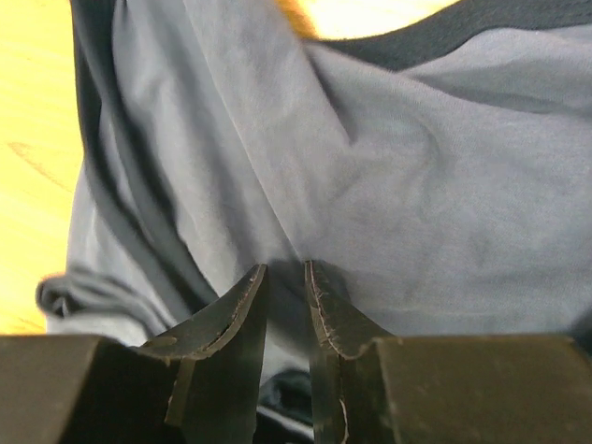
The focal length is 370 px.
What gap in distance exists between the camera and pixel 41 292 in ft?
0.717

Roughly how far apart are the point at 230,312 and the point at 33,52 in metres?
0.163

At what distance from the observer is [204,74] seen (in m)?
0.139

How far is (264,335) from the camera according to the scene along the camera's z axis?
14.5 centimetres

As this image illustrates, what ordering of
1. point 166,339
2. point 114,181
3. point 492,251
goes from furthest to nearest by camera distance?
point 114,181, point 492,251, point 166,339

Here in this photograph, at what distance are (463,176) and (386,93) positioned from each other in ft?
0.117

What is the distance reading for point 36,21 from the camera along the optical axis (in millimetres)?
163

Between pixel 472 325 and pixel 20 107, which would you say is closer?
pixel 472 325

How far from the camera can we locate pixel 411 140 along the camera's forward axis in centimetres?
12.0

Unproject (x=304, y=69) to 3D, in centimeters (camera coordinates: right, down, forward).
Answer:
(0.3, -5.1, 12.3)

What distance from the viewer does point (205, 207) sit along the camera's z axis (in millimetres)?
153

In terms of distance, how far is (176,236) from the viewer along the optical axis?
0.546 feet

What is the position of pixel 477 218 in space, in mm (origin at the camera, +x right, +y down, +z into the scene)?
(58, -1, 118)

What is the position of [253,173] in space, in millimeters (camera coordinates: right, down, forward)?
(-16, -19, 145)

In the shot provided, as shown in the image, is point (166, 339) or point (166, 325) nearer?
point (166, 339)

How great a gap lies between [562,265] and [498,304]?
2.3 centimetres

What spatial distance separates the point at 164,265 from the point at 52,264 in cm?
9.0

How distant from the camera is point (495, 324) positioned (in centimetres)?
12.8

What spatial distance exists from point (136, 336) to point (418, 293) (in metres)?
0.150

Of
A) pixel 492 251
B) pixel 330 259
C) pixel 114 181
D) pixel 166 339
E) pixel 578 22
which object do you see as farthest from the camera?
pixel 114 181

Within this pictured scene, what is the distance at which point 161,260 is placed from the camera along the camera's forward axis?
0.564 ft

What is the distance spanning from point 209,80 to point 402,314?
0.115m
